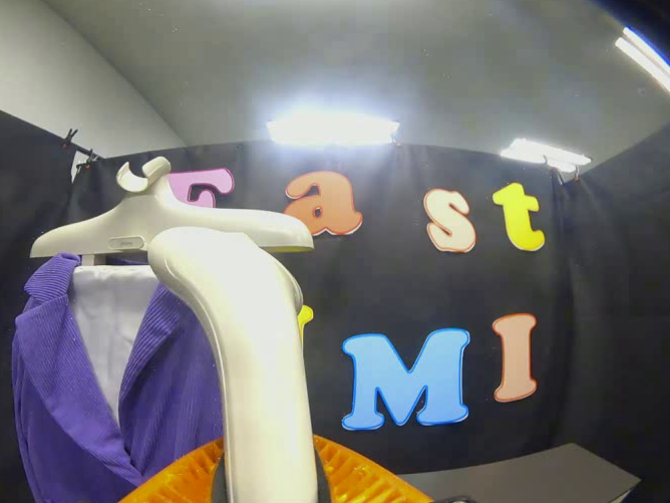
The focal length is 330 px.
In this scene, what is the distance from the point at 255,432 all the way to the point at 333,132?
3034 millimetres

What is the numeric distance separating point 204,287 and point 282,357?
45 mm

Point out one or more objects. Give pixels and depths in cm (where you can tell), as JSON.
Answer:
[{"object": "white shirt", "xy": [108, 322], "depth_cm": 27.9}, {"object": "purple corduroy jacket", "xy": [70, 402], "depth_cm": 21.3}, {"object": "cream hanger", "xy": [164, 222]}, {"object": "cream garment steamer", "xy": [254, 362], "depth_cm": 10.5}]

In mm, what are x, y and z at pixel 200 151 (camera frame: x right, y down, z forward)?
(-417, -390, 963)

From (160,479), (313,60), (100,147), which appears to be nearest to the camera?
(160,479)

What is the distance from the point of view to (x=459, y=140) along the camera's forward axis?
3.06m

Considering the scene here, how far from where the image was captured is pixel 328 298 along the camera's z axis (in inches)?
34.09

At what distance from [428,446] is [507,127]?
3197mm

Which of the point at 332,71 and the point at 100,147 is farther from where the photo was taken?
the point at 332,71

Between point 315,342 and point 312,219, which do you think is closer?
point 315,342

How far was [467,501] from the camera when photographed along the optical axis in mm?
60

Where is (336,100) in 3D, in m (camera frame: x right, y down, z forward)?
(0.077, -1.505, 2.593)

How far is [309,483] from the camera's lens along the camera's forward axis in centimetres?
8.0

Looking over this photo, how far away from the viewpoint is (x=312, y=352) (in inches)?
31.81

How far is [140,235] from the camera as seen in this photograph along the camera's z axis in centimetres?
32.4

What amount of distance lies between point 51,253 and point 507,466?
2.960 feet

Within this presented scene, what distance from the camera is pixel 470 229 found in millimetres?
985

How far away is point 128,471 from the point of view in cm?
19.5
